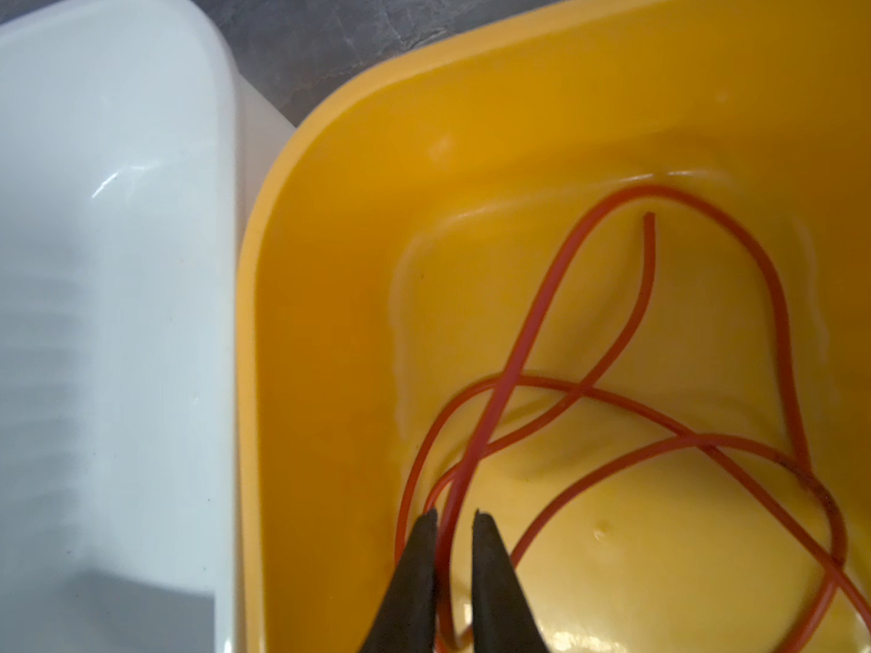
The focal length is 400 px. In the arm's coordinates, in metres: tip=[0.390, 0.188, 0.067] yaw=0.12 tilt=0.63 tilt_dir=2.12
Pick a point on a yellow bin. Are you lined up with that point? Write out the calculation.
Yellow bin: pixel (812, 92)
Going straight down, the gripper lands at: (489, 475)
Offset right in the image ≈ 0.083 m
Offset up in the image ≈ 0.095 m
Image right, in the arm's axes = (cos(yaw), sin(yaw)) = (cos(0.12), sin(0.12)) = (0.993, 0.120)
Image up, in the arm's axes = (-sin(yaw), cos(yaw)) = (-0.120, 0.993)
Move = offset right · image right + offset up · image up = 0.083 · (0.993, 0.120) + 0.095 · (-0.120, 0.993) = (0.071, 0.104) m
Goal = tip + move = (0.390, 0.188) + (0.071, 0.104) = (0.461, 0.292) m
Length of the move = √(0.071² + 0.104²) = 0.126 m
Lined up (within 0.02 m)? 0.126 ≥ 0.02, so no
